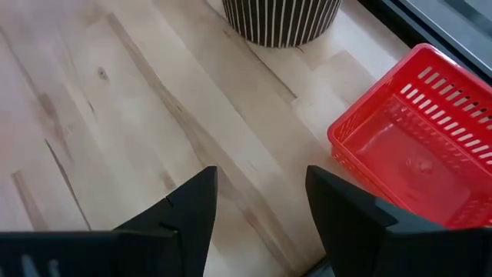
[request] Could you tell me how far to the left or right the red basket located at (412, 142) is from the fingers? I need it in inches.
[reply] right: 5.6
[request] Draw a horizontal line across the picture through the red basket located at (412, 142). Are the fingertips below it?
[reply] yes
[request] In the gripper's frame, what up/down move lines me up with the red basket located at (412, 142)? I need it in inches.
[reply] down: 1.1
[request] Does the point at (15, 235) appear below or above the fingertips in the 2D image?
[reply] below
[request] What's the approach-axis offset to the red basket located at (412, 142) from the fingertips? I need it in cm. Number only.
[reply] 11.6
